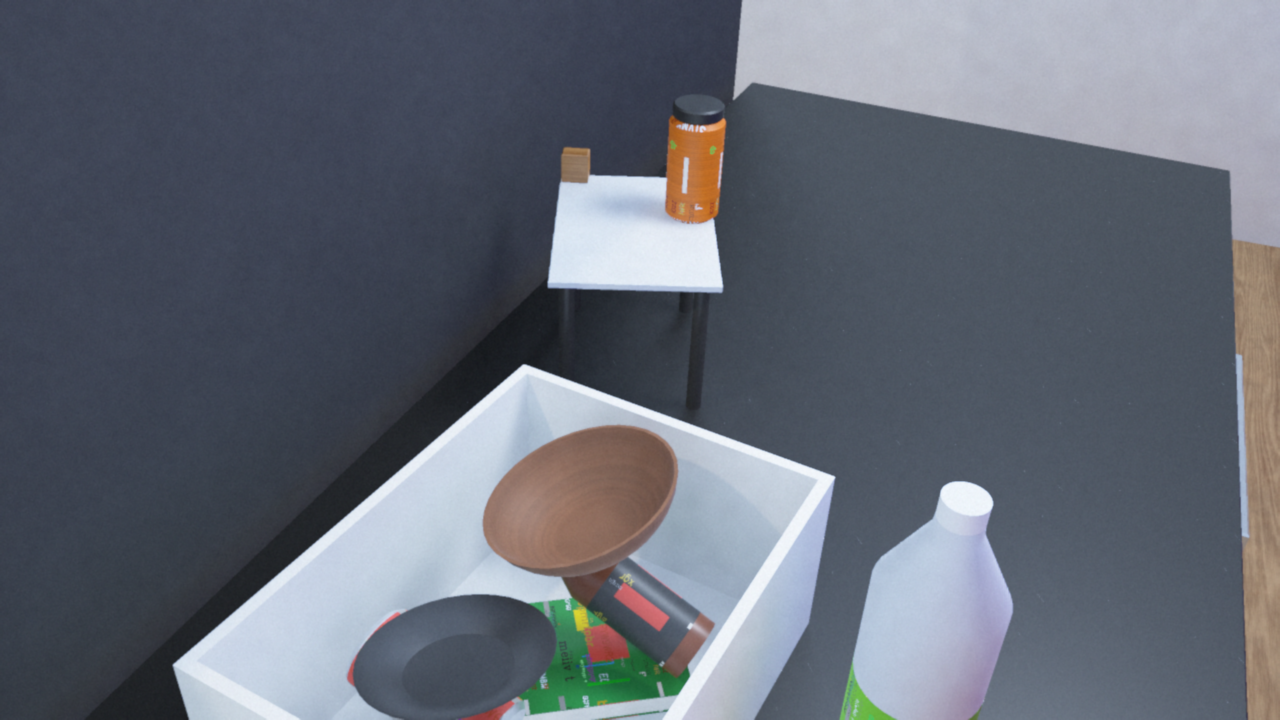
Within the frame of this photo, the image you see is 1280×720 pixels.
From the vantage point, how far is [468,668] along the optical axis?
2.483 feet

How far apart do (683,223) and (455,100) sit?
0.287 m

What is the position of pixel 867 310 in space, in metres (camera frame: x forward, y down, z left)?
(1.421, -0.065, -0.297)

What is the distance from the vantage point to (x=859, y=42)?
3688 millimetres

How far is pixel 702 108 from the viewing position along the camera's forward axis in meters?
1.162

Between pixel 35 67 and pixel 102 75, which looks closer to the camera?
pixel 35 67

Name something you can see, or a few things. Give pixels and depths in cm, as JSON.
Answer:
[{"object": "bowl", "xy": [582, 501], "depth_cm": 90.1}, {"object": "bottle", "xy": [643, 613], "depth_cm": 86.1}]

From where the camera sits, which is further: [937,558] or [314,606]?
[314,606]

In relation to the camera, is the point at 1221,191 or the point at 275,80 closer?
the point at 275,80

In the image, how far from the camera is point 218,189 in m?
0.902

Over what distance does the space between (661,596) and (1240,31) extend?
10.613ft

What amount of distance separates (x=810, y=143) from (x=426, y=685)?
134.8cm

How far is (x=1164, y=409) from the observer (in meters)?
1.263

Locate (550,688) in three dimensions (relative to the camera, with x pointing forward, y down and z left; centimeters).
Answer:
(87.5, 26.4, 7.2)

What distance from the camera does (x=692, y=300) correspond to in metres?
1.394

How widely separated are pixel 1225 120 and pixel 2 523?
361.5 cm

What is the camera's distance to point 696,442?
919 millimetres

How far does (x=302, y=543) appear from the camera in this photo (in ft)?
3.381
